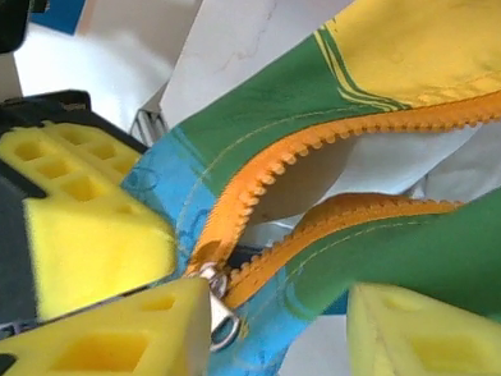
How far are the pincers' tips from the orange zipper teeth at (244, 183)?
about 3.3 cm
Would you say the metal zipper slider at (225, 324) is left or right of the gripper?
left
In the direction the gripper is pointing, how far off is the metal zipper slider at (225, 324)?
about 1.1 cm
